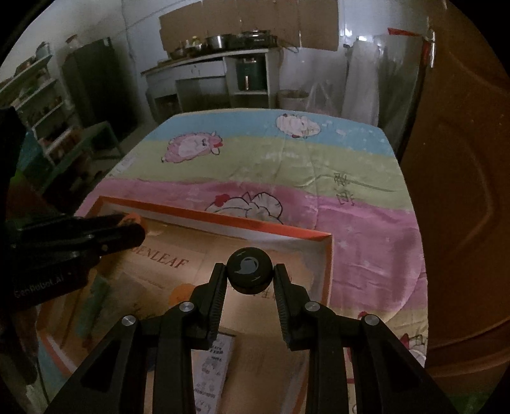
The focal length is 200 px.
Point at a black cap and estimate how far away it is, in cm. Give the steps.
Location: (248, 266)
Edges: (246, 247), (254, 294)
Size in pixels = √((254 - 246)² + (294 - 247)²) = 48 px
Physical size ≈ 3.1 cm
Depth = focal length × physical size / size in pixels = 200 × 3.1 / 48 = 12.9 cm
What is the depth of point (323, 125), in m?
0.339
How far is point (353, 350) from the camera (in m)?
0.062
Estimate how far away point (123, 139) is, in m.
2.005
